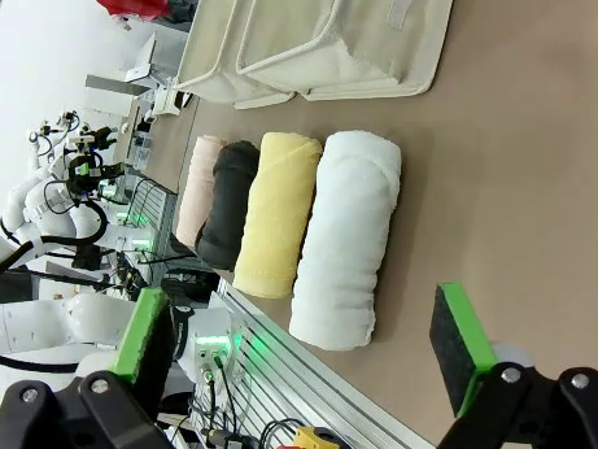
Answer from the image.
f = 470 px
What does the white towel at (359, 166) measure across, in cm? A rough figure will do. about 7 centimetres
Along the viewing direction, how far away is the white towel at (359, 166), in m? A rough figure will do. about 0.43 metres
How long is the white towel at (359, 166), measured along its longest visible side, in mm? about 204 millimetres
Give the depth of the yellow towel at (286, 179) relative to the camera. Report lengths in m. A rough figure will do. about 0.58 metres
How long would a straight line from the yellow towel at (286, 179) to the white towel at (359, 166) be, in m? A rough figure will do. about 0.17 metres
